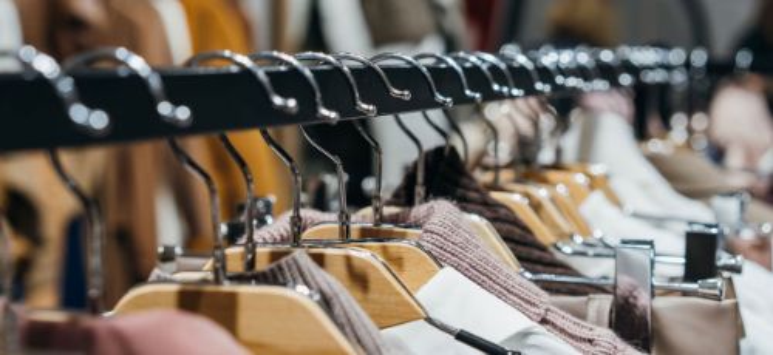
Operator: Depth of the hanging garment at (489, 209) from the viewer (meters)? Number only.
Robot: 1.25
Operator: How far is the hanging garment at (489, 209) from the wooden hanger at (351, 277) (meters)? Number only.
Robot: 0.24
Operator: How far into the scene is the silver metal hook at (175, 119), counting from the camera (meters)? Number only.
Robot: 0.86
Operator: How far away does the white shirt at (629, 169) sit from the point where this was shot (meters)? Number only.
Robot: 1.74
